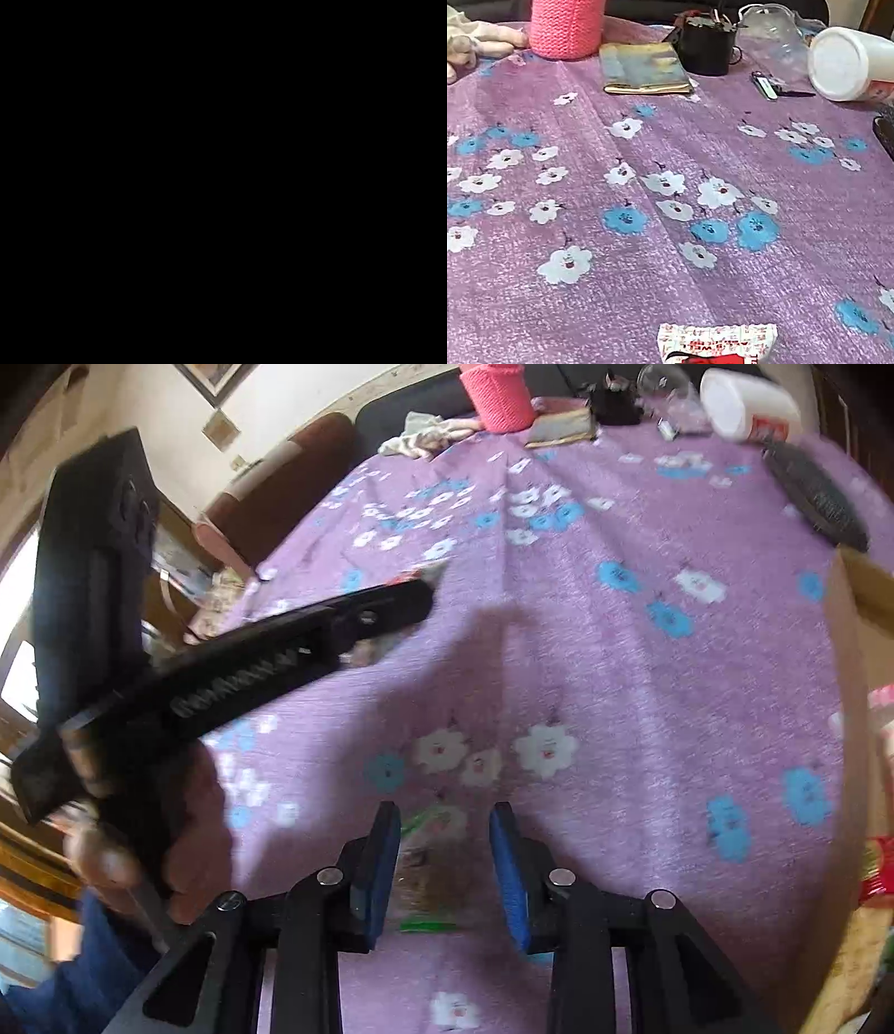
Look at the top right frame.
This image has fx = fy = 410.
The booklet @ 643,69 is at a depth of 39.7 cm.
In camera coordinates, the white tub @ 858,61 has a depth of 39.4 cm.
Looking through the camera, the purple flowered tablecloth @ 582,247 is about 20.6 cm away.
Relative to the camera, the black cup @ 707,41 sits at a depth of 42.2 cm.
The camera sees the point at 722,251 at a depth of 21.9 cm.
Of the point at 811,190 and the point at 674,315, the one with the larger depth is the point at 811,190.
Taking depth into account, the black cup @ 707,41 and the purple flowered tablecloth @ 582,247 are 29.3 cm apart.
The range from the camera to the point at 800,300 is 19.2 cm.
